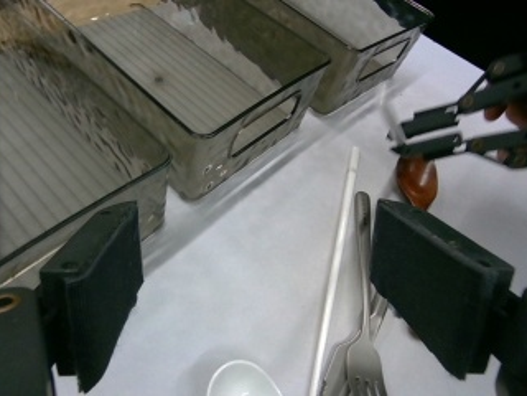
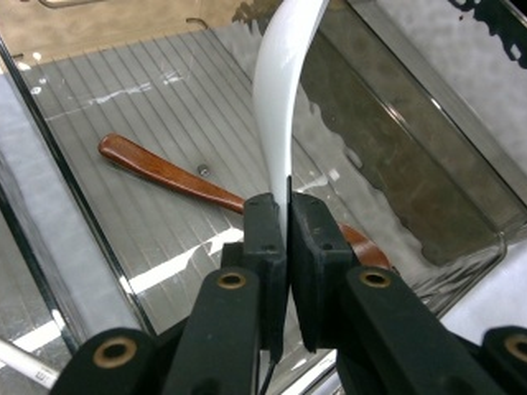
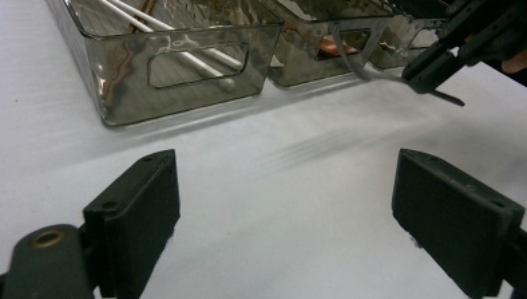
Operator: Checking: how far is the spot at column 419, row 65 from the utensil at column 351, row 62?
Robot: 0.108 m
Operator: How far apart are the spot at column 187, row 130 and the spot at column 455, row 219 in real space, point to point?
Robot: 0.202 m
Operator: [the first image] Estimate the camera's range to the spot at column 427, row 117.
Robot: 0.230 m
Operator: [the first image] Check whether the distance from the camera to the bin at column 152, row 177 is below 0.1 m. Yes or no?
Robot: no
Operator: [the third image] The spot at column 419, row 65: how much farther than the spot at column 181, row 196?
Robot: 0.058 m
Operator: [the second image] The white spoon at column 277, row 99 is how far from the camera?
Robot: 0.105 m
